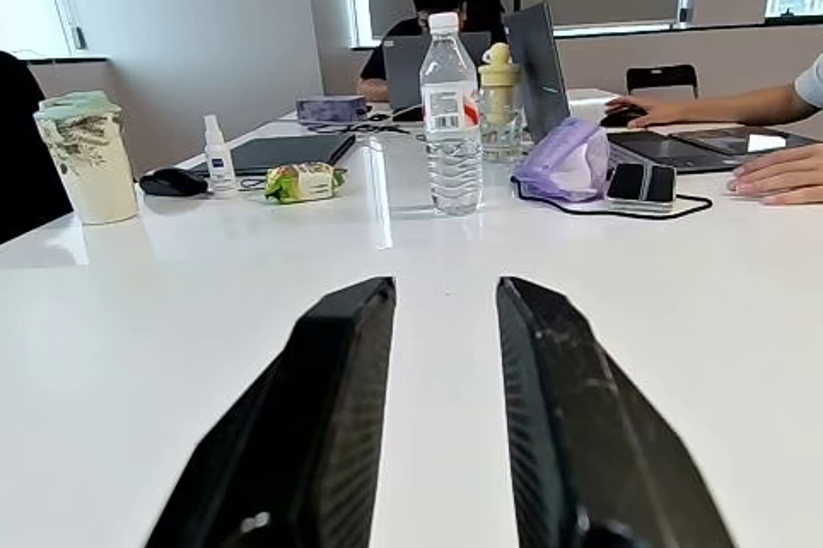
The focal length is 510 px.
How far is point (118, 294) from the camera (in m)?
0.468
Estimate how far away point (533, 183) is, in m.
0.666
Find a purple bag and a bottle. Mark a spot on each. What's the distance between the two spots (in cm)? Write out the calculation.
Purple bag: pixel (566, 168), depth ~ 63.0 cm
Bottle: pixel (448, 74), depth ~ 55.3 cm
Gap in the image plane ~ 16.5 cm
Depth gap = 63.0 - 55.3 = 7.7 cm
Total distance = sqrt(gap in the image plane**2 + depth gap**2) = sqrt(16.5**2 + 7.7**2) = 18.2 cm
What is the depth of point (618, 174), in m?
0.634
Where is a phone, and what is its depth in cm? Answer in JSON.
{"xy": [646, 188], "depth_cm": 61.8}
